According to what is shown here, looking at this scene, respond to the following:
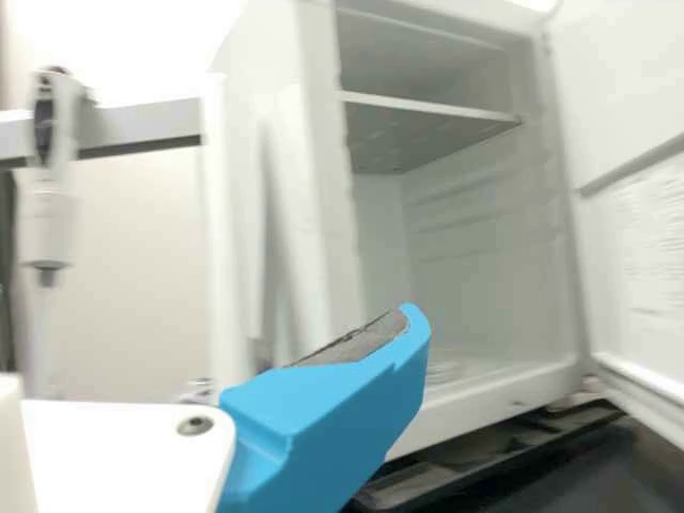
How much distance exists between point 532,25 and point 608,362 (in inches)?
14.48

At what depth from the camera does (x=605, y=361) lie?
461 millimetres

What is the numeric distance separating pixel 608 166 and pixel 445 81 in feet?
0.862

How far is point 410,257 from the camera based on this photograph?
2.384ft

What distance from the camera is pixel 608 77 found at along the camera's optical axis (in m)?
0.398

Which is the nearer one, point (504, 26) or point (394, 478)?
point (394, 478)

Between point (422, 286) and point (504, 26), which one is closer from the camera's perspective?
point (504, 26)

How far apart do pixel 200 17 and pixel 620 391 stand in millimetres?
913

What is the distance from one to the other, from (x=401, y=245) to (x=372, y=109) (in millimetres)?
308

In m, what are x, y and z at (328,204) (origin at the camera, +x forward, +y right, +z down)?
(0.376, -0.014, -0.042)

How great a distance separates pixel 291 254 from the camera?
0.410m

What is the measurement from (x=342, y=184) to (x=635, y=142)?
0.230 metres

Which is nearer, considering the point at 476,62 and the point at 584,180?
the point at 584,180

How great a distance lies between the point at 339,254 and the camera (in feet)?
1.237

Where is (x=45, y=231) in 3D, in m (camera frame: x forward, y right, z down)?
(0.339, -0.216, -0.018)

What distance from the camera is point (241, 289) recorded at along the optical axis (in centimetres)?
35.5

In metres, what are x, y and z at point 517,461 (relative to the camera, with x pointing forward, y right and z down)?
(0.400, 0.146, 0.175)

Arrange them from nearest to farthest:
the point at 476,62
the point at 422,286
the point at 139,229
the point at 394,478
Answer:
1. the point at 394,478
2. the point at 476,62
3. the point at 422,286
4. the point at 139,229

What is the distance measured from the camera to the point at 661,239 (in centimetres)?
34.6

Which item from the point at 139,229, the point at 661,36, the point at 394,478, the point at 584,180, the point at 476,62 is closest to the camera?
the point at 661,36

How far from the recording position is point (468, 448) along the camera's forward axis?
17.73 inches

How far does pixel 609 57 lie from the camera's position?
1.288 ft

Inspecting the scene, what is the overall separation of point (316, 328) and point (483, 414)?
193mm
